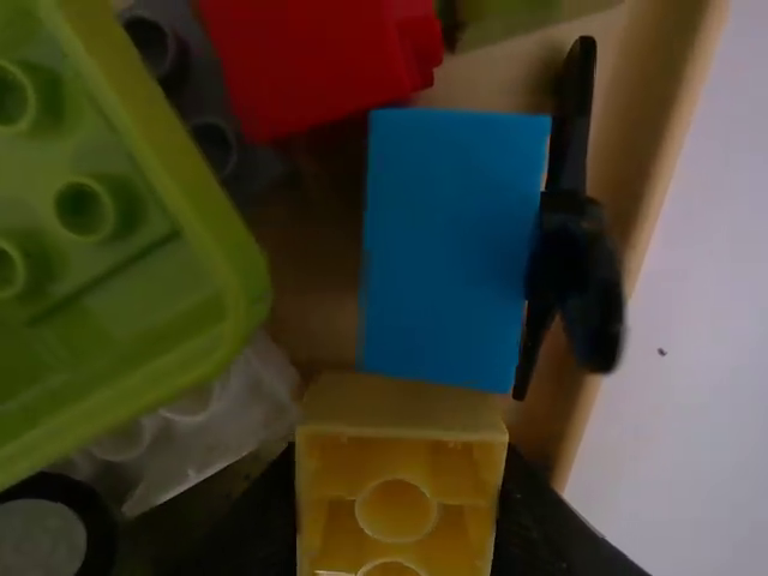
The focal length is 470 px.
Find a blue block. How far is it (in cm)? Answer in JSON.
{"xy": [454, 177], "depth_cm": 5.1}
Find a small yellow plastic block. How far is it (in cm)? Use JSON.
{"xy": [401, 456], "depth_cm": 7.1}
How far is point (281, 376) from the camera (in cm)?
8.2
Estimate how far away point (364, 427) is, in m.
0.067
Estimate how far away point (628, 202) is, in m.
0.076
